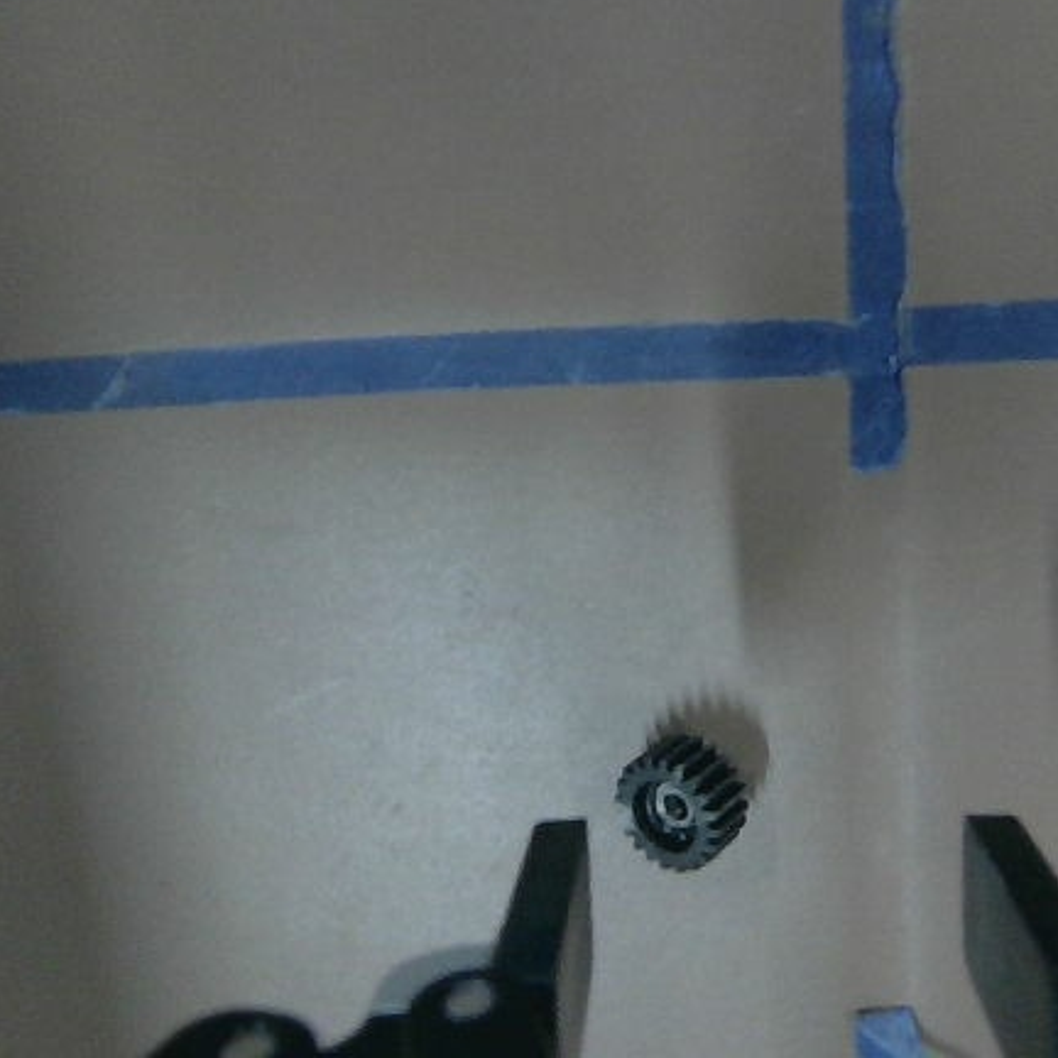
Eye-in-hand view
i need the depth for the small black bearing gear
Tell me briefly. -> About 20.2 centimeters from the camera.
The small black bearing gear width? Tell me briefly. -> Around 2.3 centimeters, I'd say.
